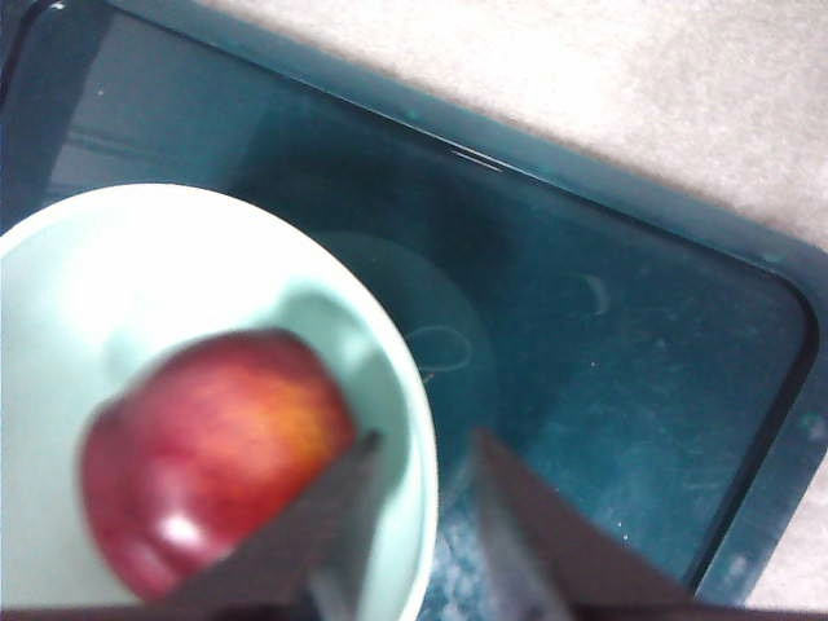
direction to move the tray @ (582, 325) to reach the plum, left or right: left
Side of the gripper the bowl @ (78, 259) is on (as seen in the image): left
